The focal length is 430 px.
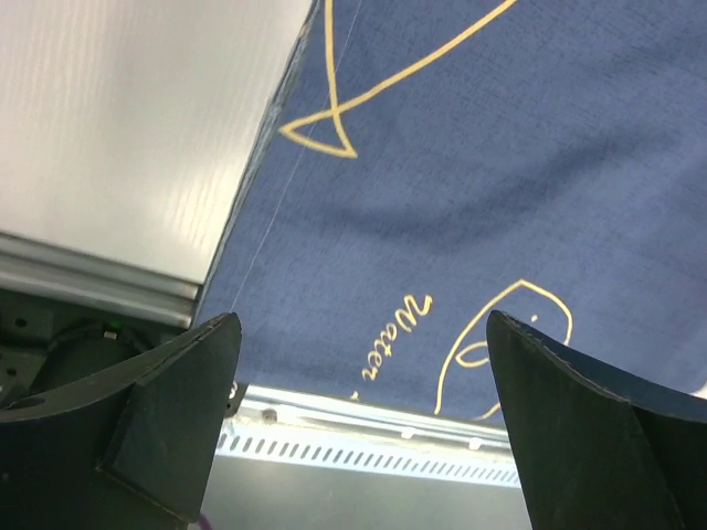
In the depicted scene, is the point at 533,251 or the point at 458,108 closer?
the point at 458,108

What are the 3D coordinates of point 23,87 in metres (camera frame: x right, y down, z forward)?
(-0.168, -0.089, 0.213)

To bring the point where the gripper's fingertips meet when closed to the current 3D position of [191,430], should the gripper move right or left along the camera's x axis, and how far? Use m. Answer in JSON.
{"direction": "left", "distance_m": 0.043}

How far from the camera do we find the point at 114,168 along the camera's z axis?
240 mm

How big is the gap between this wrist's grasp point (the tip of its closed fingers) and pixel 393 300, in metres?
0.180

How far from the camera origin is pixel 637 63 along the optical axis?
278mm

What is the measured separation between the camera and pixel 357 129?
0.258 metres

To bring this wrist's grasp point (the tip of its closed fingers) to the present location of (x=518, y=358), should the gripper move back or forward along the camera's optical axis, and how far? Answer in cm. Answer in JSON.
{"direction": "back", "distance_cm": 3.1}

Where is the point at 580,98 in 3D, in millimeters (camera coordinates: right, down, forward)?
(146, -110, 281)

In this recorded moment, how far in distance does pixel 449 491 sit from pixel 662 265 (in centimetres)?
31.5

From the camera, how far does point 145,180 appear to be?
0.247 meters

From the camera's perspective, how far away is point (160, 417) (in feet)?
0.302

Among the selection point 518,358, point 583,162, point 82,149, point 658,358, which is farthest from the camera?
point 658,358

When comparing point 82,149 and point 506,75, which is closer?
point 82,149

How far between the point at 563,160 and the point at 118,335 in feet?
1.059

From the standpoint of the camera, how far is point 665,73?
0.936 feet

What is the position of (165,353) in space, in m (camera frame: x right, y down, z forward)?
(-0.046, 0.021, 0.103)

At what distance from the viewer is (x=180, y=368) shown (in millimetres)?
102

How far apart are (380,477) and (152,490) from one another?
1.268 feet

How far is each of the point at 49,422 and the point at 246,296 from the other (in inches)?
9.41

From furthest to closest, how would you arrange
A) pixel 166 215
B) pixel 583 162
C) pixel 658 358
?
pixel 658 358 → pixel 583 162 → pixel 166 215

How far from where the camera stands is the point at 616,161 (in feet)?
1.017

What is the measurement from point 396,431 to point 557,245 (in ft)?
0.721

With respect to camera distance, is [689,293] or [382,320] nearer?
[382,320]

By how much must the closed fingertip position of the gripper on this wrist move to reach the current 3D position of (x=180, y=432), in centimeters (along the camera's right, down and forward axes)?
(-4.4, 2.1, -4.7)

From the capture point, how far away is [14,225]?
243mm

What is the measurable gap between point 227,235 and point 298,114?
0.088m
